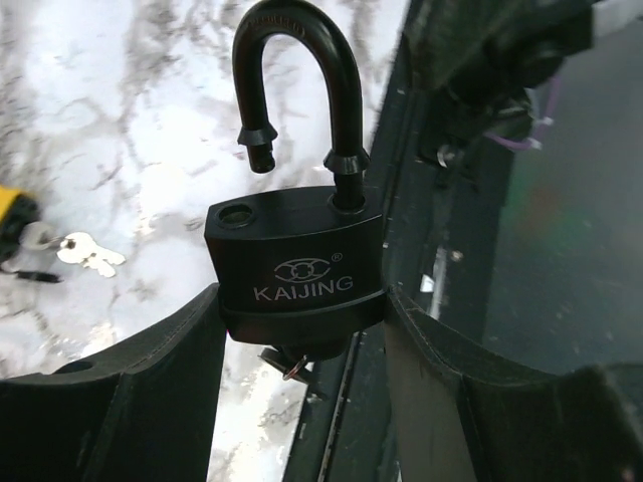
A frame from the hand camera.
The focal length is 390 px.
Query: How far apart are point column 102, row 147 and point column 185, row 172 in real space, point to point in inches? Just the number.
Result: 2.4
Query: From where this photo was taken, how far away is point column 439, row 247 in inches? Just the number.
Result: 14.8
Query: Does point column 102, row 147 fall at a range of less than 20 inches from the camera? Write 1 for yes and 0 for no.
Result: 1
Query: How much distance separates the camera from point column 139, row 316 in inches? Just the number.
Result: 11.0
Query: Now determine: point column 598, row 157 or point column 105, row 48, which is farther from the camera?
Result: point column 598, row 157
Query: Now find how far point column 439, row 247 is from point column 598, row 157. Measure in inches. Just the number.
Result: 10.5
